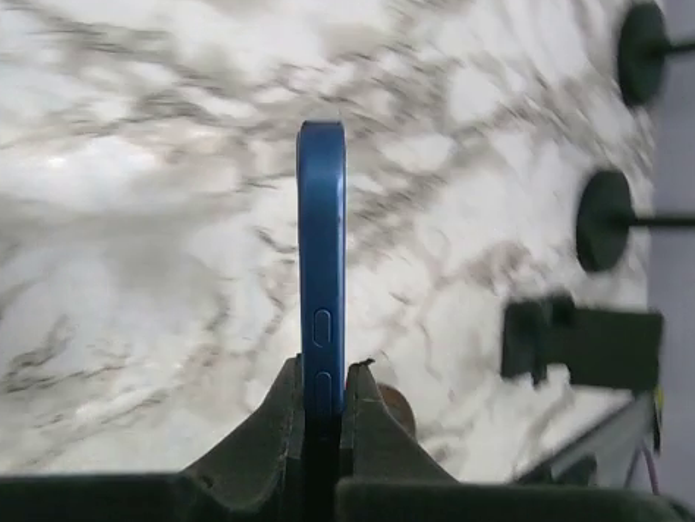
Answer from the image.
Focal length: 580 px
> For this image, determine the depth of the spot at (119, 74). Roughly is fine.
about 10 inches
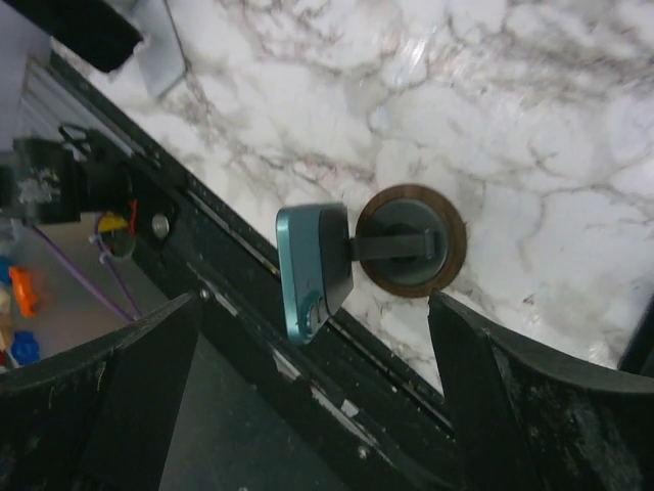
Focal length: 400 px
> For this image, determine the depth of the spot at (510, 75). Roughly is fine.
about 11 inches
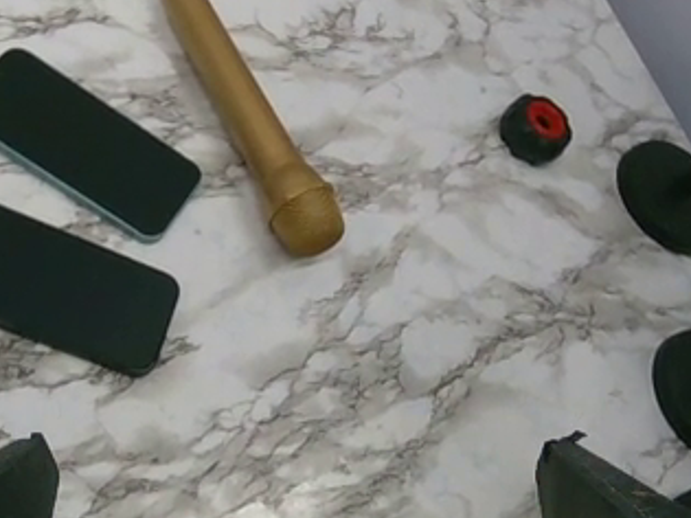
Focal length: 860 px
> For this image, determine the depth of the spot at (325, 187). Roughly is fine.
about 22 inches
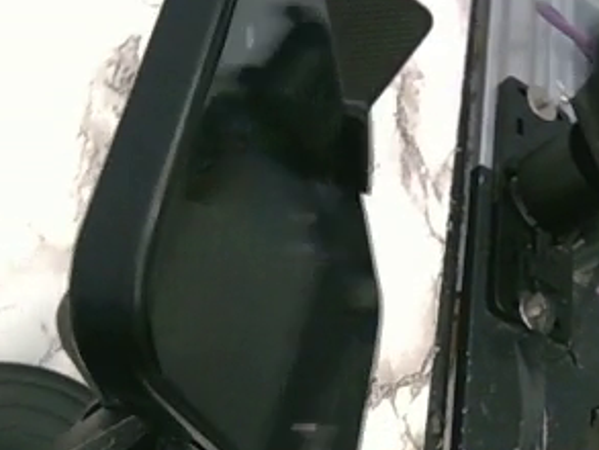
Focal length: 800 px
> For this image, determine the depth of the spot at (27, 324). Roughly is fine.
about 13 inches
